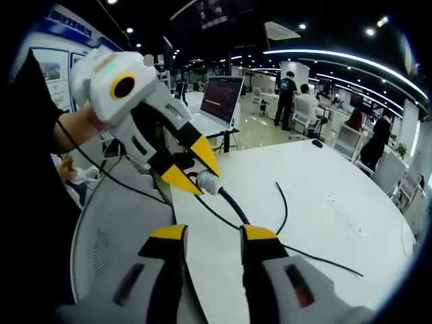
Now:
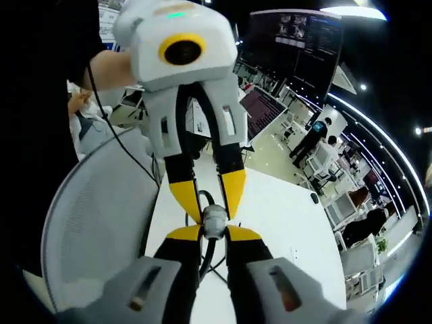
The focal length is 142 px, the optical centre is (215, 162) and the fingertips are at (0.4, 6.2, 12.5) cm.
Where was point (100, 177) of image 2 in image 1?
[109, 218]
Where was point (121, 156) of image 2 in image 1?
[120, 191]
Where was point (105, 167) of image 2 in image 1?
[109, 205]
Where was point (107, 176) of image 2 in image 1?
[115, 213]
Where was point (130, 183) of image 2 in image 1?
[142, 212]
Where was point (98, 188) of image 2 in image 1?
[111, 227]
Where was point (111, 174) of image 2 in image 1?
[117, 210]
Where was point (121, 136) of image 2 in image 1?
[112, 172]
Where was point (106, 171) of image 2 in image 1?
[112, 209]
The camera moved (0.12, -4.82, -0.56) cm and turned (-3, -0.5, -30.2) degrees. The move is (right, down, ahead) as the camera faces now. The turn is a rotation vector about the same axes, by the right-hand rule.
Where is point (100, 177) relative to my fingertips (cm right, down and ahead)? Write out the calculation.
Match in image 1: (109, 218)
Lens distortion: too large to triangulate
Depth by eye ≈ 19.8 cm
Right of the camera ≈ -21.0 cm
Down from the camera ≈ 2.6 cm
From the fingertips = (right, down, depth) - fingertips = (-21.0, 2.6, 19.8) - (0.4, 6.2, 12.5) = (-21.4, -3.6, 7.3) cm
Between the fingers? no
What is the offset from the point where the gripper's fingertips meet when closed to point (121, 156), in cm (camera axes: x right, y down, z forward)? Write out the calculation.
Match in image 1: (120, 191)
Lens distortion: too large to triangulate
Depth by eye ≈ 24.9 cm
Right of the camera ≈ -19.6 cm
Down from the camera ≈ -1.2 cm
From the fingertips = (right, down, depth) - fingertips = (-19.6, -1.2, 24.9) - (0.4, 6.2, 12.5) = (-20.0, -7.4, 12.4) cm
Between the fingers? no
